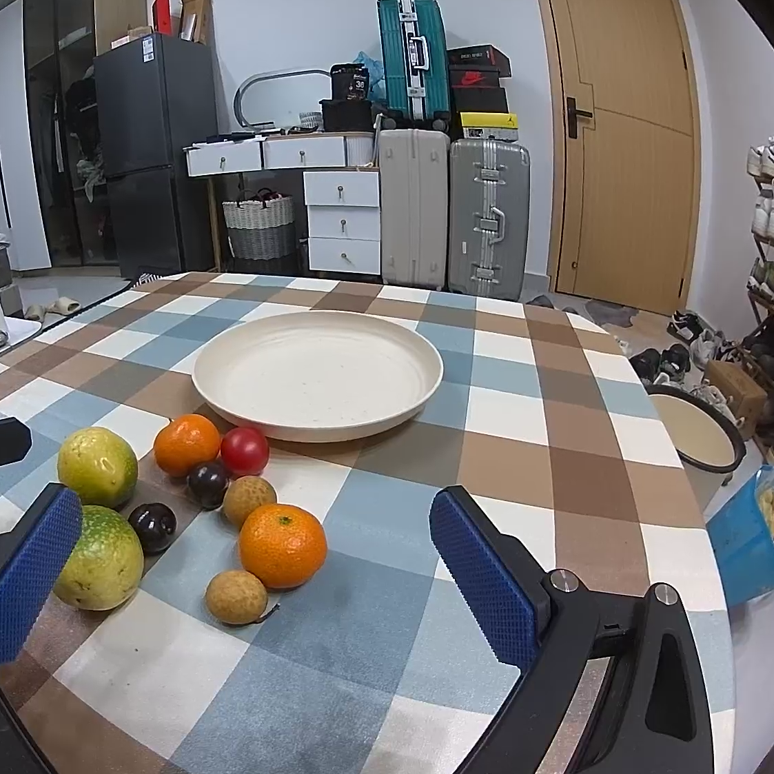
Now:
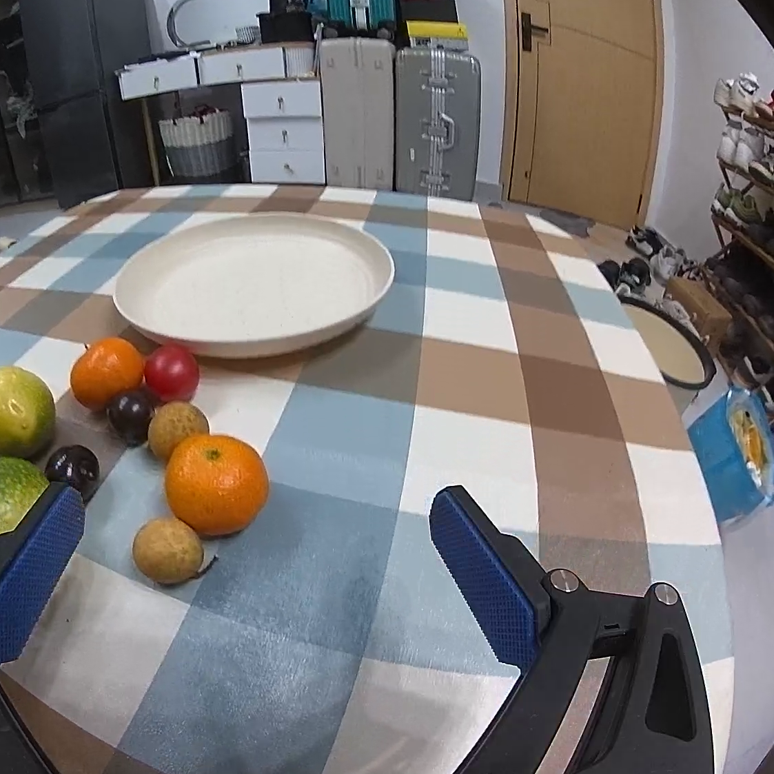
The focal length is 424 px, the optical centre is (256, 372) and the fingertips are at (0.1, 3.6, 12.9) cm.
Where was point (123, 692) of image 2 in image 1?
[180, 713]
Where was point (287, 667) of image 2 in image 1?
[330, 699]
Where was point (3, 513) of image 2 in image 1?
[97, 551]
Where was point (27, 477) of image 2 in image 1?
[119, 524]
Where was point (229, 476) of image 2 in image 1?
[297, 539]
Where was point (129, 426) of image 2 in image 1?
[207, 492]
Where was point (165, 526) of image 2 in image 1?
[238, 576]
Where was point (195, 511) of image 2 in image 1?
[265, 566]
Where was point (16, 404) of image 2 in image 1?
[108, 462]
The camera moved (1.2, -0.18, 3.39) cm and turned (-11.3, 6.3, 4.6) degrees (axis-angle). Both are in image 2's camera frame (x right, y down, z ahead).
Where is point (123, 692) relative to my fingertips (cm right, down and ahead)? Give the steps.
Same point in image 1: (180, 713)
Lens distortion: too large to triangulate
Depth by eye ≈ 11.0 cm
Right of the camera ≈ -4.6 cm
Down from the camera ≈ 11.1 cm
From the fingertips = (right, down, depth) − fingertips = (-4.6, 11.1, 11.0) − (0.1, 3.6, 12.9) = (-4.7, 7.5, -1.9) cm
Between the fingers? no
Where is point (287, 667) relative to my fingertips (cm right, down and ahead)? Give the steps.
Same point in image 1: (330, 699)
Lens distortion: too large to triangulate
Depth by eye ≈ 11.6 cm
Right of the camera ≈ 1.0 cm
Down from the camera ≈ 9.9 cm
From the fingertips = (right, down, depth) − fingertips = (1.0, 9.9, 11.6) − (0.1, 3.6, 12.9) = (0.9, 6.3, -1.3) cm
Between the fingers? no
